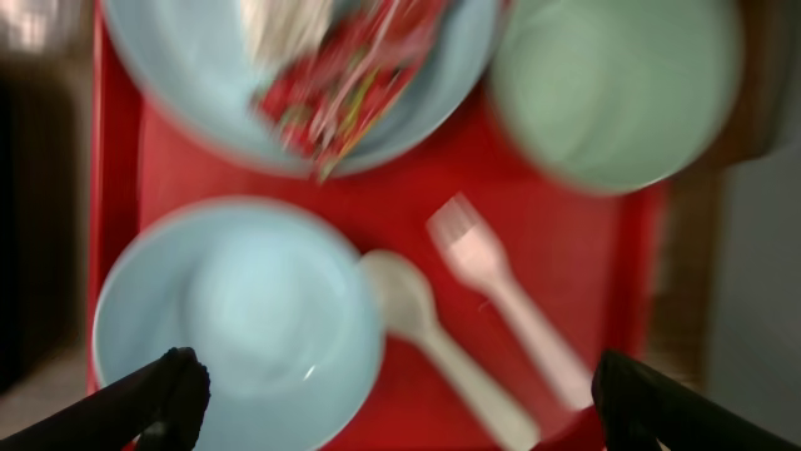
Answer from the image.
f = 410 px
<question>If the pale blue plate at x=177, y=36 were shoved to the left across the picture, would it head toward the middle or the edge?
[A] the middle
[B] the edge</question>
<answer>B</answer>
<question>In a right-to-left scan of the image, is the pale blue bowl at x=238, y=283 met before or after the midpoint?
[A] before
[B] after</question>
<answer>B</answer>
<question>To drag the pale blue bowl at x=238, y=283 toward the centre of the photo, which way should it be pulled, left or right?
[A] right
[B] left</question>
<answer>A</answer>
